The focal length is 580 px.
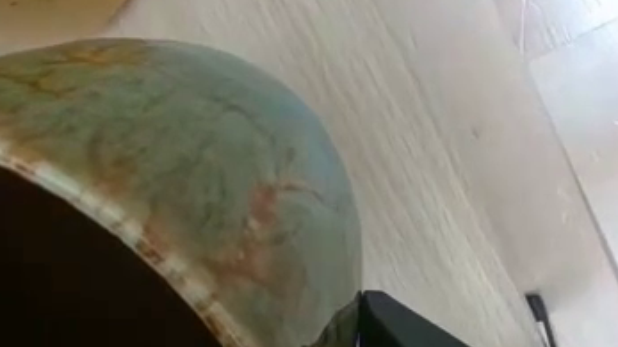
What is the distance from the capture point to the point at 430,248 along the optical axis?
0.639ft

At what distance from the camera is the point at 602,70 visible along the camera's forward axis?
0.214 m

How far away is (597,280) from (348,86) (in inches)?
4.76

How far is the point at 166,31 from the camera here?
8.25 inches

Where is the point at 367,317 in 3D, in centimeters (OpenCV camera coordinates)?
(0.9, 2.4, 9.5)

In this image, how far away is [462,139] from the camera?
22.9 cm

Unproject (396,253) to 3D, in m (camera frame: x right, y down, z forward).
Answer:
(0.029, 0.027, 0.198)

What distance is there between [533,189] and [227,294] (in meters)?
0.186

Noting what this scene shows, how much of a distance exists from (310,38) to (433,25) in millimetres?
55

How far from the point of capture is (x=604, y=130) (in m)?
0.216

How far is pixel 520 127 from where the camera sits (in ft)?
0.732

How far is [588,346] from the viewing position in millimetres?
229

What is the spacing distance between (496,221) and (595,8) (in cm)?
8.2

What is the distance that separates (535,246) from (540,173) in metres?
0.028

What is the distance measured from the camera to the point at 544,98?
220 mm

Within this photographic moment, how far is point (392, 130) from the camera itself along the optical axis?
0.193 metres

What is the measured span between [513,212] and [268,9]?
0.119 meters

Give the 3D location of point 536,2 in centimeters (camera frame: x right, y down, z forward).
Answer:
(7.9, -6.0, 21.5)
